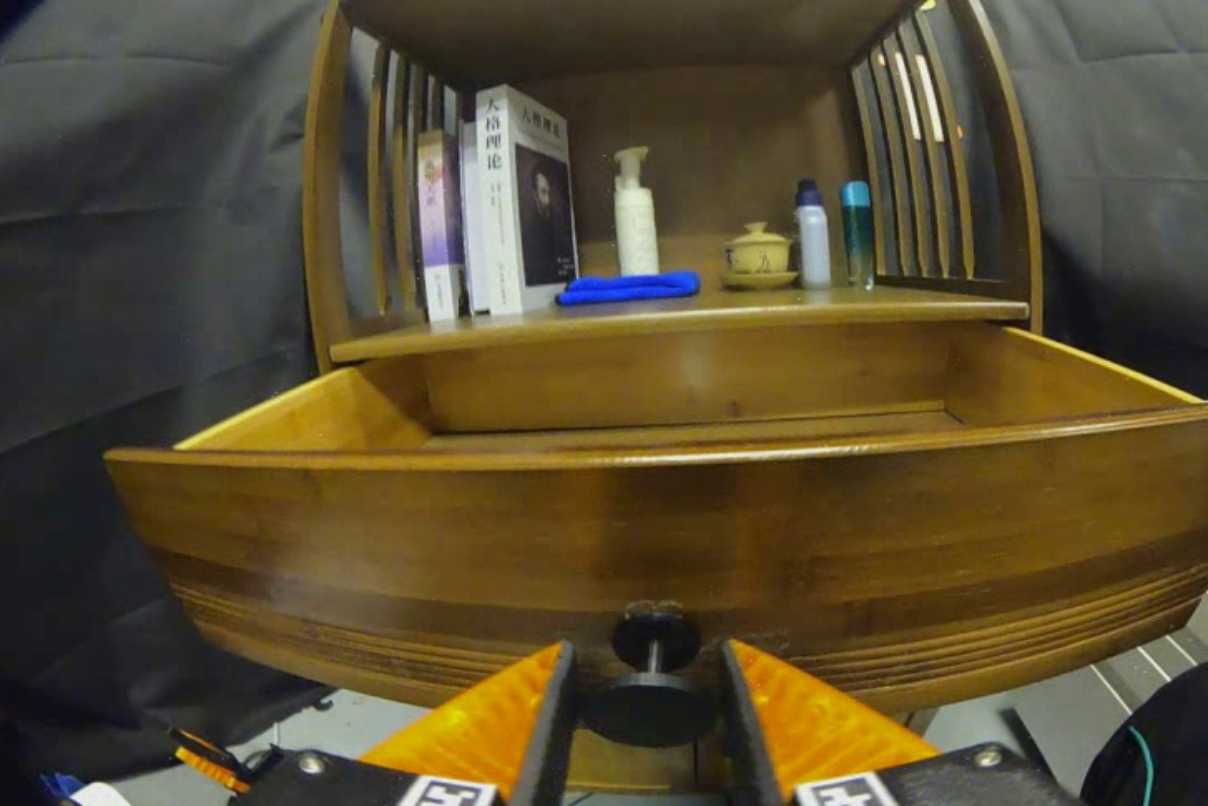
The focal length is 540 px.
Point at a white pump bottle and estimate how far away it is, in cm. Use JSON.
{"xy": [635, 216], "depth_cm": 55.3}
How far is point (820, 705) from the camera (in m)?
0.099
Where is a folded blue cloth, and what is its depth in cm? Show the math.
Pixel: (630, 288)
Edge pixels: (561, 293), (700, 282)
Size in pixels = sqrt((700 - 561)^2 + (293 - 282)^2) = 139 px
Real size: about 14.4 cm
Depth = focal length * real size / size in pixels = 540 * 14.4 / 139 = 55.9 cm
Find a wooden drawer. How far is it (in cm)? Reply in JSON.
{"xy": [697, 532], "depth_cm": 13.7}
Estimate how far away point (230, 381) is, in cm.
76.7
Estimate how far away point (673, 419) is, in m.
0.476
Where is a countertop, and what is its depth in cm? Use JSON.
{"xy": [929, 304], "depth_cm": 33.5}
